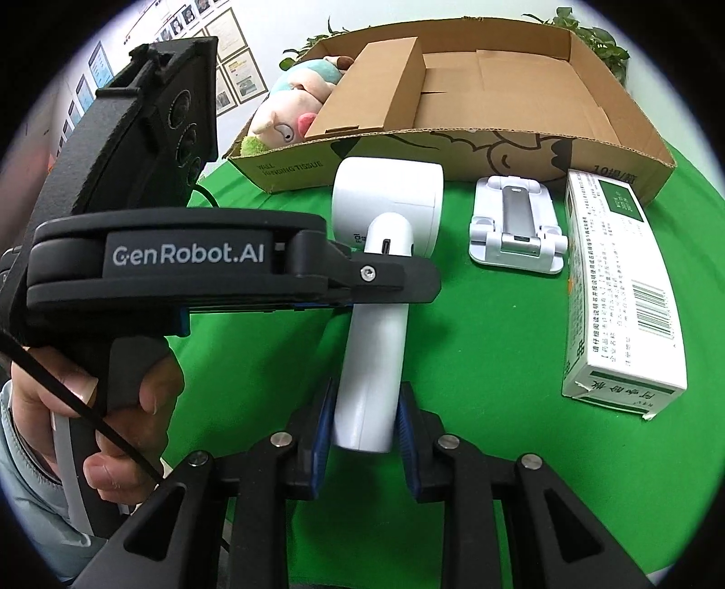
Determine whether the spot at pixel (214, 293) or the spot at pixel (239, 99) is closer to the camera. the spot at pixel (214, 293)
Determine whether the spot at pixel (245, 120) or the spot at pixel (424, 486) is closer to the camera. the spot at pixel (424, 486)
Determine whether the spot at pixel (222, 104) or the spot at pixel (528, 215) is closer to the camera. the spot at pixel (528, 215)
